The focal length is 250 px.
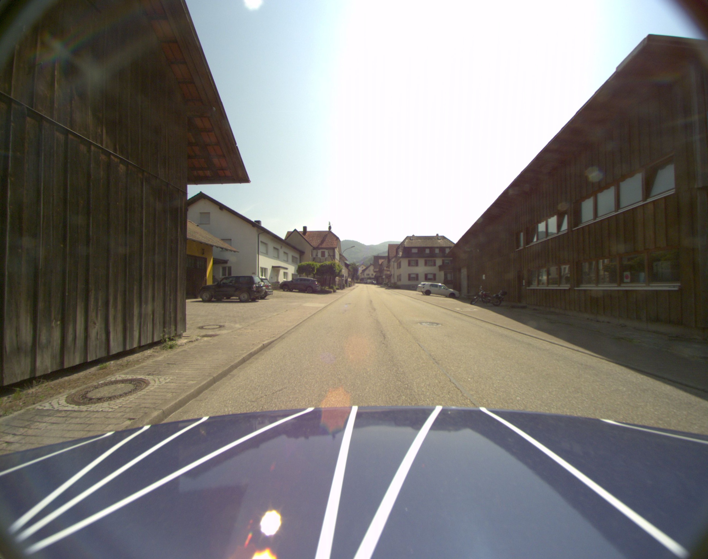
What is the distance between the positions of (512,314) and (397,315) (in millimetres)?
5939

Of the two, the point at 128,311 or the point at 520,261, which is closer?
the point at 128,311

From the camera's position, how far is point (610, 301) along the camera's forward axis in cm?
826

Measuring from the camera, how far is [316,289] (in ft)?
87.3

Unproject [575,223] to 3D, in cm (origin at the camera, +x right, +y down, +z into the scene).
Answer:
(889, -236, 1002)

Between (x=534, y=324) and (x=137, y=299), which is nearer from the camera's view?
(x=137, y=299)

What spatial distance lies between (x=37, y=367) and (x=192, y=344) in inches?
113

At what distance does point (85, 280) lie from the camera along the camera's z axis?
383 centimetres

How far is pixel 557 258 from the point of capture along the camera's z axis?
11.4m

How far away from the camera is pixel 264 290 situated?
17594 millimetres

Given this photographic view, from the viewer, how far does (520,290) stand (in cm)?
1564

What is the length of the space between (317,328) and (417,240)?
50.6 meters

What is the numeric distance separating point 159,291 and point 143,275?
0.53m

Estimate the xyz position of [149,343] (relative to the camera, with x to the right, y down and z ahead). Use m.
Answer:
(-4.14, 1.22, 5.00)

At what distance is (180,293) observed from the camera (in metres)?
5.88

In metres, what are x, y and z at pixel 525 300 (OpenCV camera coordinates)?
(10.20, 1.12, 14.92)

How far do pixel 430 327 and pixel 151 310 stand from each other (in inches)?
307

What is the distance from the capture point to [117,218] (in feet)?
14.2

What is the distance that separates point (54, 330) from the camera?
346cm

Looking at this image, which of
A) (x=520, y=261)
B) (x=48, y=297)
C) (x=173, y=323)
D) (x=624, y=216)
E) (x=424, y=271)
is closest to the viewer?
(x=48, y=297)

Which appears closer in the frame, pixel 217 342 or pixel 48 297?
pixel 48 297

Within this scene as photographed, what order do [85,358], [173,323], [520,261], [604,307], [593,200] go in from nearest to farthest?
[85,358] → [173,323] → [604,307] → [593,200] → [520,261]

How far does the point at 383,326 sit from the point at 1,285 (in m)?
8.16
